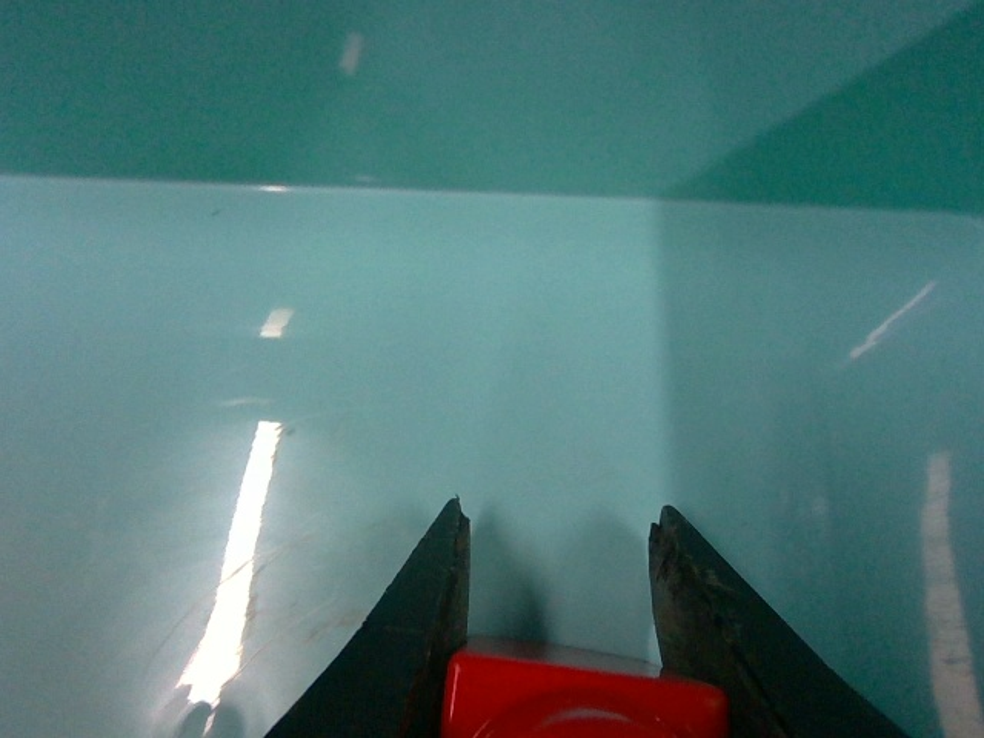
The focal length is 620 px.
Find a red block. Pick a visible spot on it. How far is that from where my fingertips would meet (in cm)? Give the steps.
Where the fingertips would meet: pixel (555, 523), depth ~ 10.1 cm
Red block: pixel (583, 700), depth ~ 7.1 cm
Forward = object depth - fingertip depth = 7.1 - 10.1 = -3.0 cm
Right of the fingertips ~ 0.1 cm
Down from the fingertips ~ 1.4 cm
Straight-line distance = sqrt(forward**2 + right**2 + down**2) = sqrt((-3.0)**2 + 0.1**2 + 1.4**2) = 3.3 cm
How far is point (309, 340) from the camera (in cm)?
12.6
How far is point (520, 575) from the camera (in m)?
0.11
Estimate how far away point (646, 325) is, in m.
0.13
